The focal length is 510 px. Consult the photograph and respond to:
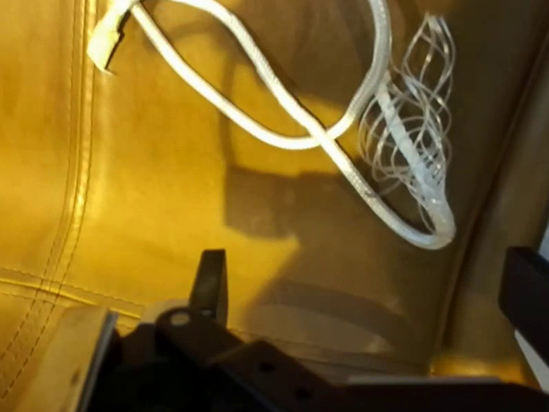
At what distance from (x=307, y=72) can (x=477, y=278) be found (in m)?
0.130

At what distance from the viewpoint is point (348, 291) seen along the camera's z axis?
0.851ft

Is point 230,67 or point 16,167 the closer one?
point 230,67

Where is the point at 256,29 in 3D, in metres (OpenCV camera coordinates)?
(-0.008, -0.081, 0.234)

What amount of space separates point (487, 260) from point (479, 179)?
1.58 inches

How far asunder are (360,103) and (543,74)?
7.9 centimetres

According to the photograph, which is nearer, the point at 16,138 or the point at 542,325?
the point at 542,325

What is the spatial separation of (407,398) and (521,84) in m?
0.180

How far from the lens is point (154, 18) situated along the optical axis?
239 mm

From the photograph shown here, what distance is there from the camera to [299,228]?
25.6cm

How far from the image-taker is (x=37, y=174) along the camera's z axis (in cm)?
26.7

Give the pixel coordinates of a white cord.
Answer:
[282,93]

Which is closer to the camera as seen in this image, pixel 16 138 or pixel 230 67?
pixel 230 67

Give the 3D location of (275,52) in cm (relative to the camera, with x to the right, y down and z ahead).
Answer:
(0.0, -7.1, 23.6)

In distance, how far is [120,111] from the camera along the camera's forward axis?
0.833 ft

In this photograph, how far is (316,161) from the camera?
0.247 metres

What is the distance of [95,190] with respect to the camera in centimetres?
26.6

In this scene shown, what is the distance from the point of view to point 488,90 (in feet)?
0.745
